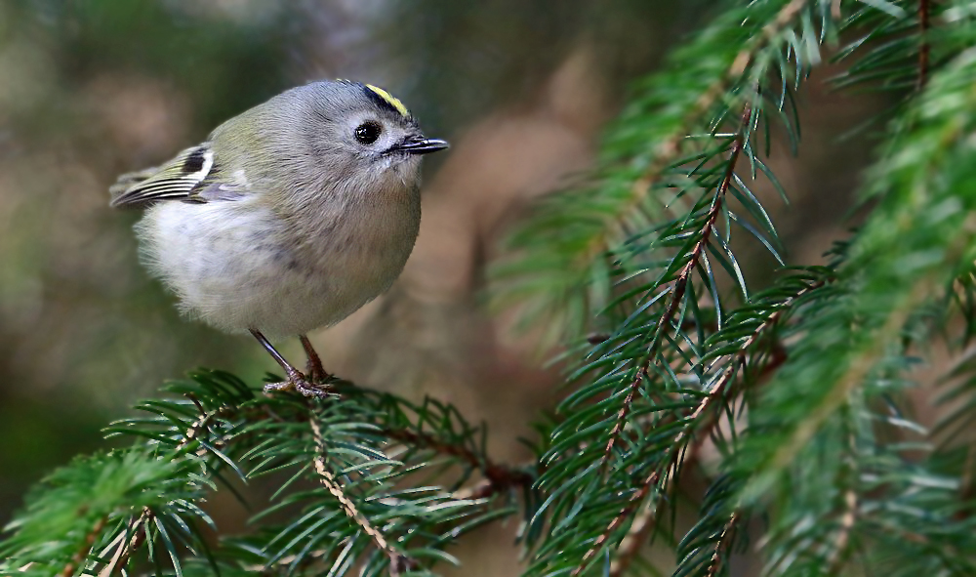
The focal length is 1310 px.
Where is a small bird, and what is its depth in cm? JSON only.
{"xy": [285, 215], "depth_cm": 30.2}
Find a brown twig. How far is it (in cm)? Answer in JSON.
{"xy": [474, 460], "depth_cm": 26.8}
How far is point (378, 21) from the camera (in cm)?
35.3
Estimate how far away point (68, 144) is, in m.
0.35
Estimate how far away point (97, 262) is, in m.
0.36
